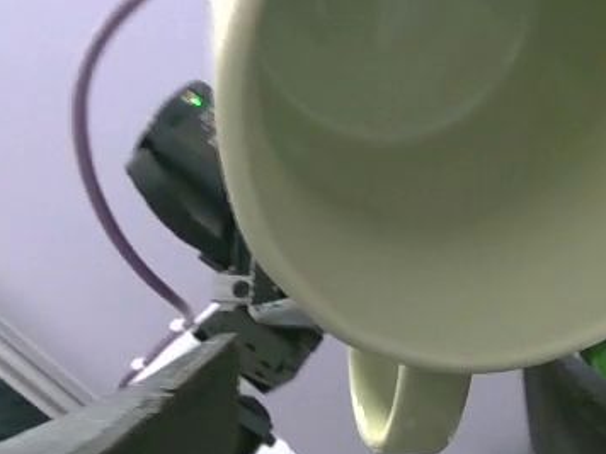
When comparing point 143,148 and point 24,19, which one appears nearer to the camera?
point 143,148

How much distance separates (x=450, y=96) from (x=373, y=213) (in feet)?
0.129

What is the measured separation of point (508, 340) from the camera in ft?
0.353

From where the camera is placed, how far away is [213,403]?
5.10 inches

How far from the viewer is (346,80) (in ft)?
0.505

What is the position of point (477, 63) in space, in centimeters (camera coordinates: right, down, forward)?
(4.0, -3.8, 15.3)

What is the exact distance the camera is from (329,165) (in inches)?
5.70

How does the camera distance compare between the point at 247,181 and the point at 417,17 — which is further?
the point at 417,17

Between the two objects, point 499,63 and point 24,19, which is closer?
point 499,63

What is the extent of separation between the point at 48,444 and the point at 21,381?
78.1 centimetres

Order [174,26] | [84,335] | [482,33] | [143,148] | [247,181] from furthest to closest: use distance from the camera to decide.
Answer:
[84,335] → [174,26] → [143,148] → [482,33] → [247,181]

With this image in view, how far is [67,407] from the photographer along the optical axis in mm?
810

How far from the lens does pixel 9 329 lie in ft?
2.691

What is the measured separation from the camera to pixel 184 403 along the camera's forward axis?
0.113 metres

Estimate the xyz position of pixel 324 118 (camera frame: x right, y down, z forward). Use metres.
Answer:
(0.005, -0.025, 0.155)

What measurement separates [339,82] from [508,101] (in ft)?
0.126

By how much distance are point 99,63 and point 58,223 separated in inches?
7.40

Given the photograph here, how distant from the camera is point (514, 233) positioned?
0.424 feet

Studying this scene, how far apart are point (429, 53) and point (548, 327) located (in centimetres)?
7.4

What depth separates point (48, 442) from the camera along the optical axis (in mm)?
90

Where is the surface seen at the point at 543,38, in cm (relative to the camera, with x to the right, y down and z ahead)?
(5.3, -4.2, 14.4)

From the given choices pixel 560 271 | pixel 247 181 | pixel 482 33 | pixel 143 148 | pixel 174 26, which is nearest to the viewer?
pixel 247 181

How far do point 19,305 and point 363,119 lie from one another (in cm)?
77.4
